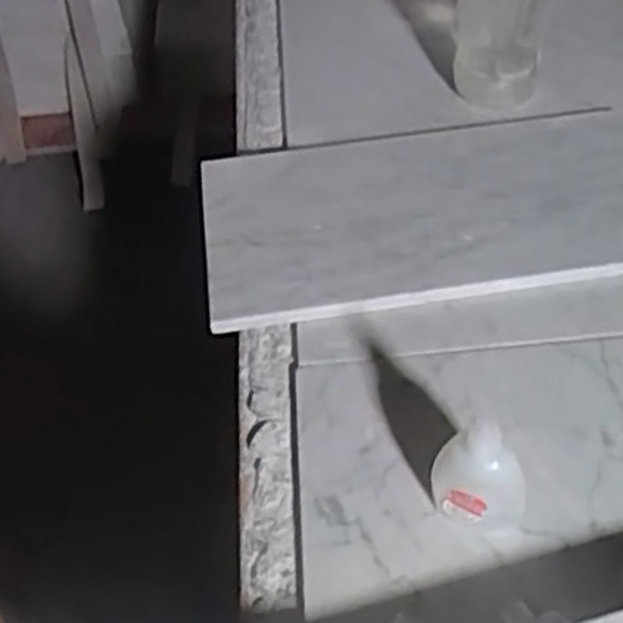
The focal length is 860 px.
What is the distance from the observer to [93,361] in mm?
1715

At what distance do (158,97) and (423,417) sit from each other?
4.614 feet

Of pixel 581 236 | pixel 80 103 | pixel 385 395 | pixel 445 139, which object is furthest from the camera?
pixel 80 103

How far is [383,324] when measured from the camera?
0.509 meters

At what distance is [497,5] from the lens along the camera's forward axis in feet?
2.033

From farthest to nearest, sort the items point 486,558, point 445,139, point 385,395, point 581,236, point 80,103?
point 80,103 → point 445,139 → point 581,236 → point 385,395 → point 486,558

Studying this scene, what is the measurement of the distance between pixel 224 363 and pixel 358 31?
3.281 ft

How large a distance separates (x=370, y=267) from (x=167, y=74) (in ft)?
4.385

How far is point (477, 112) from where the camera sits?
0.639 m

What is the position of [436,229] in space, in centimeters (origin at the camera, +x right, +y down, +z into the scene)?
(8.2, -5.3, 55.1)

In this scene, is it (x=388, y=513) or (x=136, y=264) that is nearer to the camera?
(x=388, y=513)

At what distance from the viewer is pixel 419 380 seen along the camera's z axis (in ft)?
1.577

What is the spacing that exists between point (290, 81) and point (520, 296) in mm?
289

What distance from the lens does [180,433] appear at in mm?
1630

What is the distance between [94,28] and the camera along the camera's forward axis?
167.2cm

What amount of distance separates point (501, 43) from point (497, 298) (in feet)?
0.819

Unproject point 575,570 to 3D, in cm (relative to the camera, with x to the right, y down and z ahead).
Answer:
(12.7, 12.5, 39.8)

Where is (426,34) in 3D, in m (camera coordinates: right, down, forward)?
(0.098, -0.231, 0.724)

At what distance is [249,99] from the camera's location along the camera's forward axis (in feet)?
2.303

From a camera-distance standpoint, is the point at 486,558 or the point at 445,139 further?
the point at 445,139

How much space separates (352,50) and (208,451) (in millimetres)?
1029

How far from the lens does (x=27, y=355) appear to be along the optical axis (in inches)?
67.32
